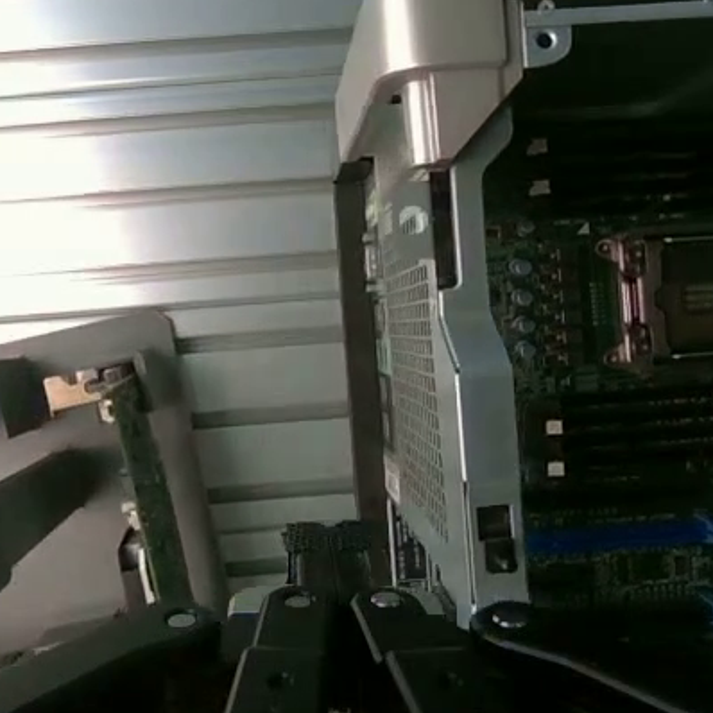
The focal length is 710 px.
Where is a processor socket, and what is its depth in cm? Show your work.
Position in the image: (701, 287)
Endpoints: (689, 226), (703, 358)
Span in the image = √((703 − 689)² + (358 − 226)²) = 133 px
Actual span ≈ 6.7 cm
Depth = focal length × actual span ÷ span in the image = 710 × 6.7 ÷ 133 = 35.8 cm
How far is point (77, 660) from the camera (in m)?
0.088
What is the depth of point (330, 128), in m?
0.370
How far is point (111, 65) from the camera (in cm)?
37.1
